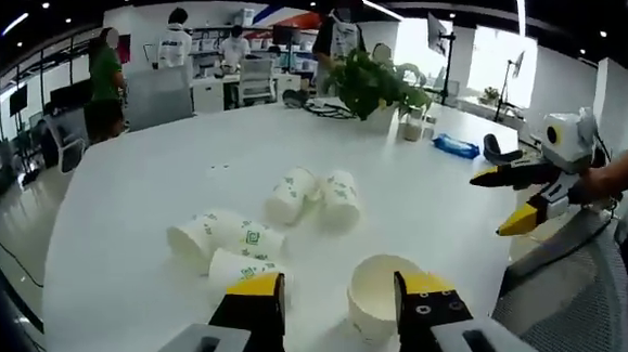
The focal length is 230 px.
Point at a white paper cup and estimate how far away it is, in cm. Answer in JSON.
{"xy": [341, 201], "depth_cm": 34.5}
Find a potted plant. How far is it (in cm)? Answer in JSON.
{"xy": [370, 86], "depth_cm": 70.8}
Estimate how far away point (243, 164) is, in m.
0.534
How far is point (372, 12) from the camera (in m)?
5.411
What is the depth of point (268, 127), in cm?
80.8
